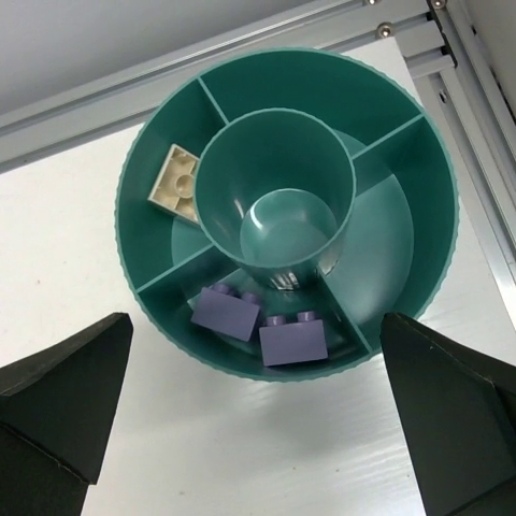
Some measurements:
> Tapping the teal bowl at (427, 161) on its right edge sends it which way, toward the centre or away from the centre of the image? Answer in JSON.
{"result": "toward the centre"}
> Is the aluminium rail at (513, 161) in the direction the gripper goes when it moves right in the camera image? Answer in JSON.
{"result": "yes"}
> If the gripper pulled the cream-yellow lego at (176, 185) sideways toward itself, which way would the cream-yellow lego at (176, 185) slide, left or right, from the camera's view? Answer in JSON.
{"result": "right"}
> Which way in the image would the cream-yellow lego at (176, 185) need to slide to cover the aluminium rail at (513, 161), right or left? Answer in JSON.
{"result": "right"}
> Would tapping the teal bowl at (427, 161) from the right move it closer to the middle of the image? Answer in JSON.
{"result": "yes"}
